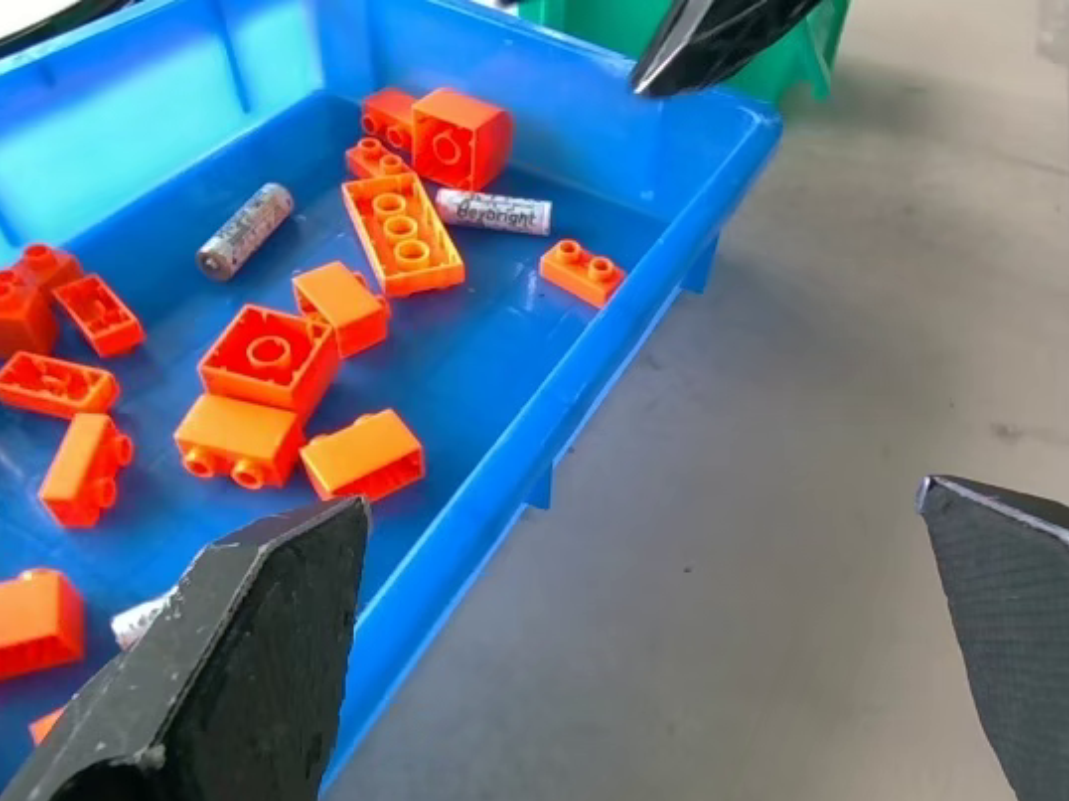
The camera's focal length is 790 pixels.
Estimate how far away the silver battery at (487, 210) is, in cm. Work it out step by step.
Physical size ≈ 4.3 cm
Edges: (436, 204), (551, 219)
Apparent size = √((551 - 436)² + (219 - 204)²) = 116 px
Distance from the camera = focal length × physical size / apparent size = 790 × 4.3 / 116 = 29.3 cm
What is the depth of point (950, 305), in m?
0.326
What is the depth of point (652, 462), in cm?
25.7
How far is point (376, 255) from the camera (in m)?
0.273
